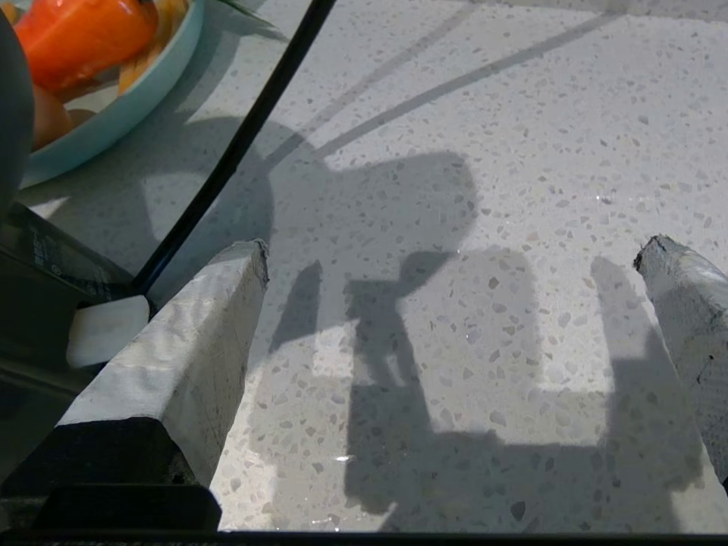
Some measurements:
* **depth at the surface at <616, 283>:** 0.17 meters.
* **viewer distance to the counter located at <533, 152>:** 0.20 meters.
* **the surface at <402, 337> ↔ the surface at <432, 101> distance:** 0.12 meters.
